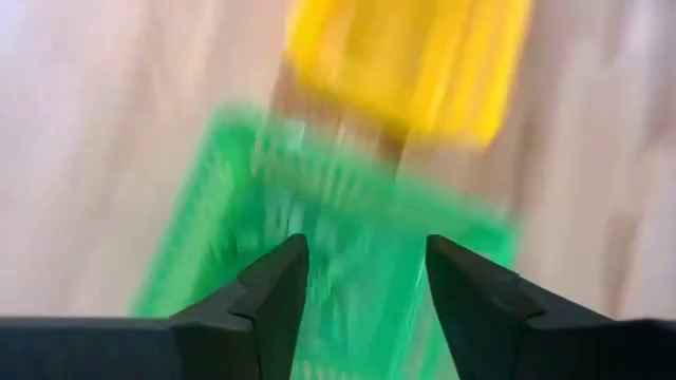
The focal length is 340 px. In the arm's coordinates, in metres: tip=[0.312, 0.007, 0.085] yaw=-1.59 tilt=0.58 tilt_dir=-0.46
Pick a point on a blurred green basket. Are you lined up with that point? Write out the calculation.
Blurred green basket: pixel (316, 211)
Going straight down, the gripper lands at: (314, 251)
Gap right in the picture ~ 0.001 m
Gap up in the picture ~ 0.024 m
Picture right, in the arm's axes = (cos(yaw), sin(yaw)) = (cos(-1.59), sin(-1.59)) = (-0.019, -1.000)
Picture up, in the arm's axes = (-sin(yaw), cos(yaw)) = (1.000, -0.019)
Move = gap right * picture right + gap up * picture up = 0.001 * (-0.019, -1.000) + 0.024 * (1.000, -0.019) = (0.024, -0.001) m
Goal = tip + move = (0.312, 0.007) + (0.024, -0.001) = (0.336, 0.006) m
Distance to move = sqrt(0.024**2 + (-0.001)**2) = 0.024 m
Lined up (within 0.02 m)? 0.024 >= 0.02, so no
